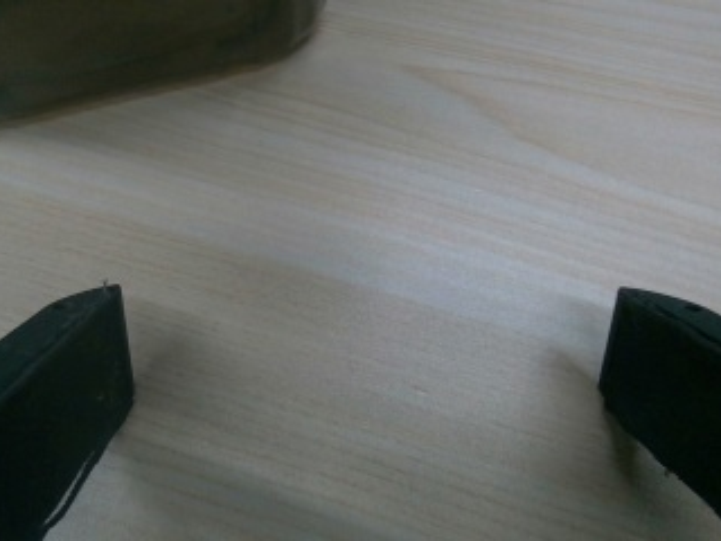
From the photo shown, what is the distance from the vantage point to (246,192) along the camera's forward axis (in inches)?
4.62

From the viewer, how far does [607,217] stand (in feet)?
0.40

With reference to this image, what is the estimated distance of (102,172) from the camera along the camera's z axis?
117 millimetres

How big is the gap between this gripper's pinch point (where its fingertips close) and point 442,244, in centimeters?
2.3

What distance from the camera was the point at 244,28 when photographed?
0.443 ft

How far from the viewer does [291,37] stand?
0.14 m

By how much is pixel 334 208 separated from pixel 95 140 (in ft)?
0.21

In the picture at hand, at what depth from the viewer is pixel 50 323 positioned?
2.56 inches

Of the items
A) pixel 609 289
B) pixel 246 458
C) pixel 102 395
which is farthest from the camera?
pixel 609 289

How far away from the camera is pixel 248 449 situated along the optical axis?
0.09 metres

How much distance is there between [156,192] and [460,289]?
7.5 cm

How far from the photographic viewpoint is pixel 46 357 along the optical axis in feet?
0.19

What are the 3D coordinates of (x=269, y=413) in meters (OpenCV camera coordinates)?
(-0.018, 0.028, 0.094)

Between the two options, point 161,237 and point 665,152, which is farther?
point 665,152

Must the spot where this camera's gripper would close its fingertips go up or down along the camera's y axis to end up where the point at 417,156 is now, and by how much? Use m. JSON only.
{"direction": "up", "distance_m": 0.035}

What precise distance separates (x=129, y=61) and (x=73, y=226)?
49 millimetres

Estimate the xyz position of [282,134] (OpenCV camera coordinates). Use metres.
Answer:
(-0.020, -0.036, 0.126)

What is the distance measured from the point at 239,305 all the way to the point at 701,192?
0.376 feet

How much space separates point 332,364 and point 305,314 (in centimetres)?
1.2

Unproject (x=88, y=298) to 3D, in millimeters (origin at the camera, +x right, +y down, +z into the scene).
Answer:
(-42, 4, 72)

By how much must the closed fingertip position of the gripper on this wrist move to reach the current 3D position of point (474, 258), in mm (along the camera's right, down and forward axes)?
(26, -9, 1)

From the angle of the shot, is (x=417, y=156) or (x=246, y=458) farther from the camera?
(x=417, y=156)

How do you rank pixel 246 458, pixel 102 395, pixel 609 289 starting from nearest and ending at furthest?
pixel 102 395 → pixel 246 458 → pixel 609 289

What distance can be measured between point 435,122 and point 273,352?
0.07 meters

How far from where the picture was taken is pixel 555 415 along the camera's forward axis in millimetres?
99

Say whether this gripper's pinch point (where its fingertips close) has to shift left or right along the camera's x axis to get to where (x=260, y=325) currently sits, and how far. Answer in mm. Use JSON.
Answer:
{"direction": "left", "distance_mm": 21}

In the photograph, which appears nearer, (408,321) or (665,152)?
(408,321)
